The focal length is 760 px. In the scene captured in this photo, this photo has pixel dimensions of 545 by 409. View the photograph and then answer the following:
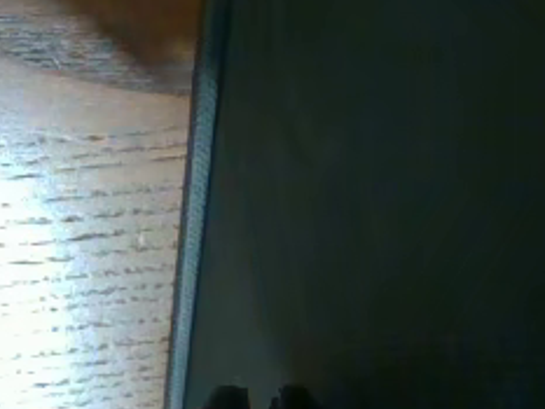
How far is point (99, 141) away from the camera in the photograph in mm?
115

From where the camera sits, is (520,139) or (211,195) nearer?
(520,139)

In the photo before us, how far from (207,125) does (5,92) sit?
31 mm

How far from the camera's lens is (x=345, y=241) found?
0.282 ft

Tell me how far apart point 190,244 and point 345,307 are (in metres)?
0.052

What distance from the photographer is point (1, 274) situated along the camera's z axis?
122 millimetres

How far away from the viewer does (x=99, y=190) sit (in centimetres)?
12.0

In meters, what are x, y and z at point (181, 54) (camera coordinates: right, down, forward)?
(-0.014, -0.022, 0.112)

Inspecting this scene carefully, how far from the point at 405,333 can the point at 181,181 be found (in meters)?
0.059

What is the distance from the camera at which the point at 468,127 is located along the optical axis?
65 mm

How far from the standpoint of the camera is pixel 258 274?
0.360ft

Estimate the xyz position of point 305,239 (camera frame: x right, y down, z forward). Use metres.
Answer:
(0.004, 0.004, 0.095)

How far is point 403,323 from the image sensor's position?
7.6 cm

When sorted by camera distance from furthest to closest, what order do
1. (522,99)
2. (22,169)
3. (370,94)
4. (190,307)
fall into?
(190,307), (22,169), (370,94), (522,99)

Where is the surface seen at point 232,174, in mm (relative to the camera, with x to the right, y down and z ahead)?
(-6, -5, 115)

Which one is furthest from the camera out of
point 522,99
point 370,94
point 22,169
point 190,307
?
point 190,307

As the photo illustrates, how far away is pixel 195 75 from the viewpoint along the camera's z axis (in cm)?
11.5

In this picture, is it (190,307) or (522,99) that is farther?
(190,307)

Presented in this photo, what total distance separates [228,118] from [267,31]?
0.019 metres

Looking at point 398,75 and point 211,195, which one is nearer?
point 398,75

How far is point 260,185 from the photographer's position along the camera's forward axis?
0.349ft
